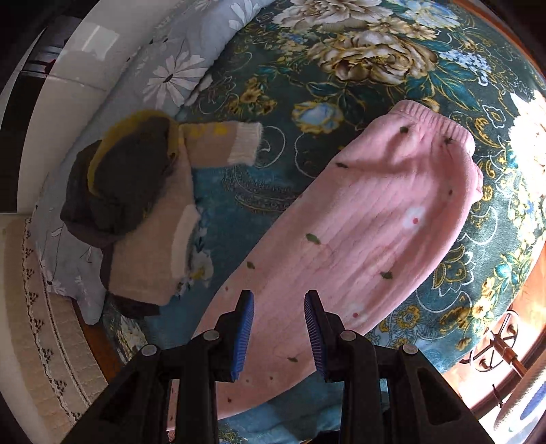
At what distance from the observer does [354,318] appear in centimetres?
26.9

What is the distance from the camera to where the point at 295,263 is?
0.294 m

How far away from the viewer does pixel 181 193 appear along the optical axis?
0.407 meters

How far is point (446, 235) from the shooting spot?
0.191 meters

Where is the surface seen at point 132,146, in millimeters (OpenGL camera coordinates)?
(-320, 208, -350)

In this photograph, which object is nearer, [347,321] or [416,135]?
[416,135]

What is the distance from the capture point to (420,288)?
0.256 meters

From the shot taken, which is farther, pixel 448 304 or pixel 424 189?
pixel 448 304

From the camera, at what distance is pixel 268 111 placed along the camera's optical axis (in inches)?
13.75

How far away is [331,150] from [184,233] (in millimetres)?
334

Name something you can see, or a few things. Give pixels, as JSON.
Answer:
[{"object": "teal floral blanket", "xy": [375, 61]}]

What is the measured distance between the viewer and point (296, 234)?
0.959 ft

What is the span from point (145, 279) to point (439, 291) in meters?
0.594

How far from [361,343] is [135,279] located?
511mm

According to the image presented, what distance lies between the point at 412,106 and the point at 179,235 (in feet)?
1.579

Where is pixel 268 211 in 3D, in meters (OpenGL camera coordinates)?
(-0.014, 0.049, -0.359)

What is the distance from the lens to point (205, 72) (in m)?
0.402

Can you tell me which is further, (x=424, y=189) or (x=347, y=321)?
(x=347, y=321)
